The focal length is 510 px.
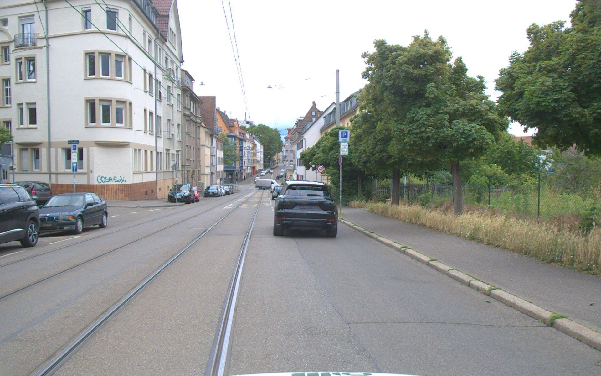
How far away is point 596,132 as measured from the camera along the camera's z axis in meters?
8.32

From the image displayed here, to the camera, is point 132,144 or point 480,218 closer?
point 480,218

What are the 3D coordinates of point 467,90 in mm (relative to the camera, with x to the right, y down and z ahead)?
(5507, -3069, 17207)

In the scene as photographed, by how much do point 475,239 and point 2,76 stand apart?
40214 millimetres

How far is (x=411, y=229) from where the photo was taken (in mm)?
17378

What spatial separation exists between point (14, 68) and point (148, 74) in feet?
33.7

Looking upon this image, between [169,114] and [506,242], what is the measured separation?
4505 cm

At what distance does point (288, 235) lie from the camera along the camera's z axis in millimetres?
15870

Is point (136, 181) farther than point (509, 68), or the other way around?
point (136, 181)

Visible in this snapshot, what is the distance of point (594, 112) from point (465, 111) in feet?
27.0

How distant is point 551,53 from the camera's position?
9274 mm

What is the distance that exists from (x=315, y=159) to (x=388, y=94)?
24687 mm

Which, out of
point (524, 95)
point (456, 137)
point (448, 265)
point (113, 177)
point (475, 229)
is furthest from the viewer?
point (113, 177)

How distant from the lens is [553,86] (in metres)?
8.37

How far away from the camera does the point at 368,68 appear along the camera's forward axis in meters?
18.0

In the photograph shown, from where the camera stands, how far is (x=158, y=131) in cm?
4890

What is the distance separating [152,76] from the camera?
46.0 meters

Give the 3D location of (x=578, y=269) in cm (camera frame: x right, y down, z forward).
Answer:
(483, 142, 894)

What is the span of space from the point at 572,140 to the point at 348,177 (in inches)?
1001

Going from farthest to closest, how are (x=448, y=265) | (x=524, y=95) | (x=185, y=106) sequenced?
(x=185, y=106)
(x=448, y=265)
(x=524, y=95)

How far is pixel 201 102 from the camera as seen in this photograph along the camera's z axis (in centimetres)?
7842

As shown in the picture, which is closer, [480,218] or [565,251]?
[565,251]

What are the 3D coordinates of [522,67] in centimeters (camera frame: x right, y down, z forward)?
(407, -210, 948)
